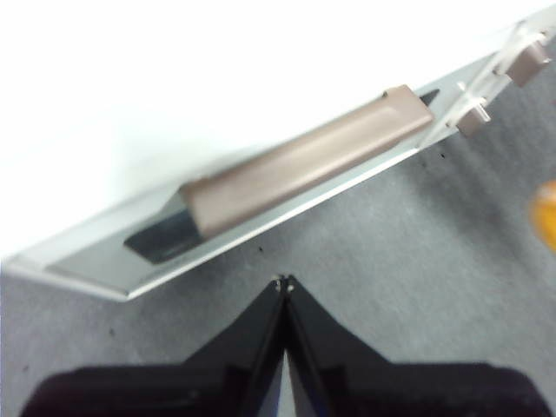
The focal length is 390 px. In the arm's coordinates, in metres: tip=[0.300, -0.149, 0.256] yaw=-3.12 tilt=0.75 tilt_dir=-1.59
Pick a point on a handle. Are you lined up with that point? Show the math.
Handle: at (304, 169)
Where the gripper would land if lowered straight down: (276, 346)
Gap right in the image ≈ 0.011 m
Gap up in the image ≈ 0.073 m
Image right, in the arm's axes = (cos(yaw), sin(yaw)) = (cos(-3.12), sin(-3.12)) = (-1.000, -0.022)
Image up, in the arm's axes = (-sin(yaw), cos(yaw)) = (0.022, -1.000)
Move = gap right × image right + gap up × image up = 0.011 × (-1.000, -0.022) + 0.073 × (0.022, -1.000) = (-0.009, -0.073) m
Target = tip + move = (0.300, -0.149) + (-0.009, -0.073) = (0.291, -0.222) m
Length of the move = √((-0.009)² + (-0.073)²) = 0.074 m
Lined up (within 0.02 m)? 0.074 ≥ 0.02, so no
